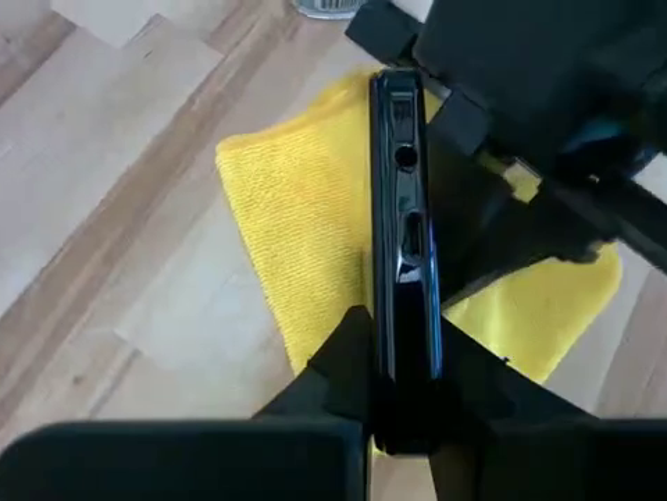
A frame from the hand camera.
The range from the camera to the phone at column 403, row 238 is 81 mm.
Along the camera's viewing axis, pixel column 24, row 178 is 224 mm out.
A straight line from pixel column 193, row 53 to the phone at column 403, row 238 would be 219 mm long.
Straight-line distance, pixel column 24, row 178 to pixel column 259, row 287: 125 mm.
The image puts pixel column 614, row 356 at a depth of 239 mm.
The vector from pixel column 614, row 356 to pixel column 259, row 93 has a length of 244 mm.
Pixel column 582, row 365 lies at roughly 235 mm from the camera.
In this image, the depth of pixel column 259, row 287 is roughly 224 mm.
